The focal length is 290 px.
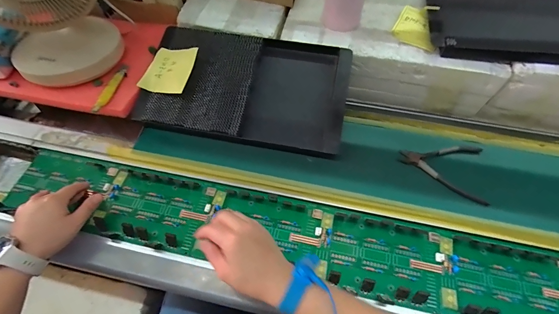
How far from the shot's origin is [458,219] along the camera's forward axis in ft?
1.479

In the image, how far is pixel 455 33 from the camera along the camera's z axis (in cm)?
56.5

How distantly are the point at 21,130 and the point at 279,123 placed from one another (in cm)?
46.4

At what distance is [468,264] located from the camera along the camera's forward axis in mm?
414

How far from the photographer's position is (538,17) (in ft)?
1.893

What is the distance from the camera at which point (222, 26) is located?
58.6 centimetres

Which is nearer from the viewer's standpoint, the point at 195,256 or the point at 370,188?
the point at 195,256

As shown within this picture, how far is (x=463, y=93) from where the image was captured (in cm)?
59.6

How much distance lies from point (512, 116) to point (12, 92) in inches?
39.43

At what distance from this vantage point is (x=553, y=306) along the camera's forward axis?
387 millimetres

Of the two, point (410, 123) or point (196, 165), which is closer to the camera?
point (196, 165)

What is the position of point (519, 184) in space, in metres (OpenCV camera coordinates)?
(0.411, 0.047, 0.491)

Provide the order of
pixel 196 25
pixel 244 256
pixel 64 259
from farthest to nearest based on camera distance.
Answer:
pixel 196 25, pixel 64 259, pixel 244 256

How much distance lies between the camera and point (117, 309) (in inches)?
22.93

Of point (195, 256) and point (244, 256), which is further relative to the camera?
point (195, 256)

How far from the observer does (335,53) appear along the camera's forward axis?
1.895ft

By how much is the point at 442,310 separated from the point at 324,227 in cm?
18.7

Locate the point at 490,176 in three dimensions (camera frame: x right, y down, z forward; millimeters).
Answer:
(369, 35, 502)

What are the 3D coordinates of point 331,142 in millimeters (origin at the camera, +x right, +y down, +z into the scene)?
(88, -24, 488)

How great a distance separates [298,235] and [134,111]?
36.5cm

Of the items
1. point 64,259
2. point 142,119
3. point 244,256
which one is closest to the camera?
point 244,256

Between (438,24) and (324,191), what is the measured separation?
1.362 feet

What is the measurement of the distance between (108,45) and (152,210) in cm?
32.8
